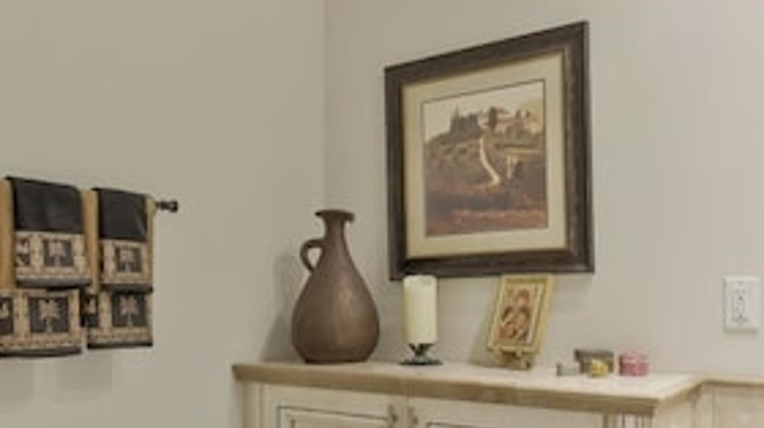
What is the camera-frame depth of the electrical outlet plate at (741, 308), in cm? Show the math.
Edge pixels: (741, 275), (741, 333)
Actual span across the view ≈ 13.6 cm
Apparent span = 333 - 275 = 58 px
Focal length ≈ 690 px
Distance = focal length * actual span / apparent span = 690 * 13.6 / 58 = 161.8 cm
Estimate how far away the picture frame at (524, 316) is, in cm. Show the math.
Edge pixels: (528, 275), (508, 368)
Actual span across the view ≈ 25.8 cm
Apparent span = sqrt((528 - 508)^2 + (368 - 275)^2) = 95 px
Distance = focal length * actual span / apparent span = 690 * 25.8 / 95 = 187.4 cm
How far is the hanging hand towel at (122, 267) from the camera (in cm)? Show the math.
Edge pixels: (122, 190), (121, 348)
Actual span across the view ≈ 35.9 cm
Apparent span = sqrt((122 - 121)^2 + (348 - 190)^2) = 158 px
Distance = focal length * actual span / apparent span = 690 * 35.9 / 158 = 156.8 cm
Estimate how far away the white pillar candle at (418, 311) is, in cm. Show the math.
Edge pixels: (420, 274), (420, 347)
Actual span across the view ≈ 20.4 cm
Apparent span = 347 - 274 = 73 px
Distance = focal length * actual span / apparent span = 690 * 20.4 / 73 = 192.8 cm
